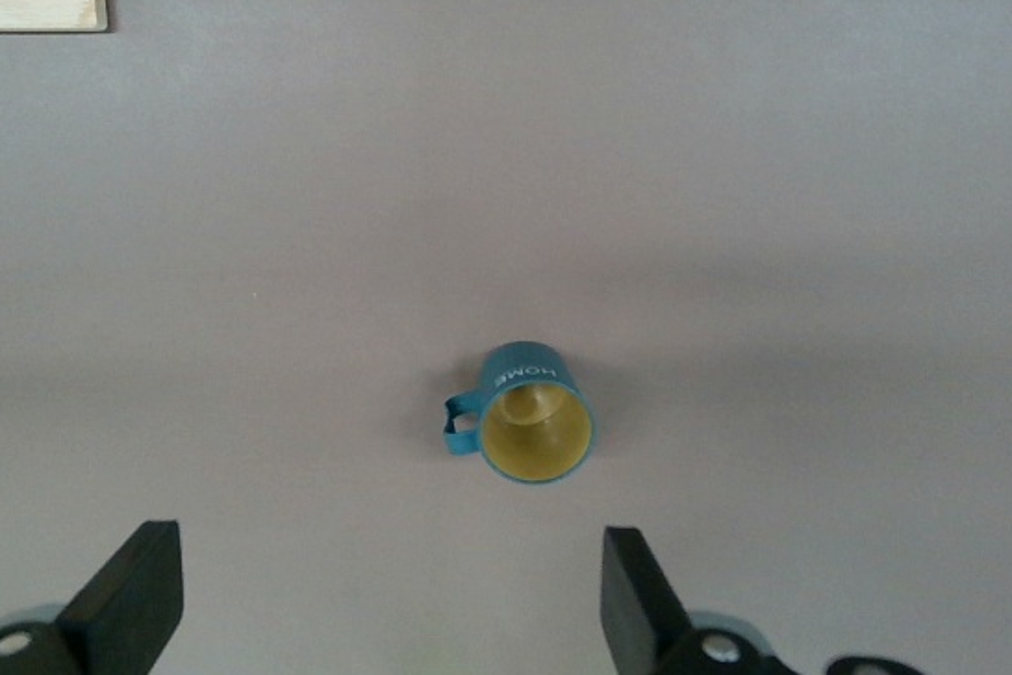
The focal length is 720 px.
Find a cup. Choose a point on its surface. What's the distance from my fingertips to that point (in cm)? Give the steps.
Where the fingertips would meet: at (398, 542), depth ≈ 16.4 cm
Cup: at (534, 421), depth ≈ 60.2 cm
Ahead = object depth - fingertip depth = 60.2 - 16.4 = 43.8 cm
Right of the fingertips ≈ 8.5 cm
Down from the fingertips ≈ 5.8 cm
Distance = √(ahead² + right² + down²) = √(43.8² + 8.5² + 5.8²) = 45.0 cm
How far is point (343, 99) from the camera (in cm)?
54.6
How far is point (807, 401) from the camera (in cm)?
59.8
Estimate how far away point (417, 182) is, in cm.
56.0
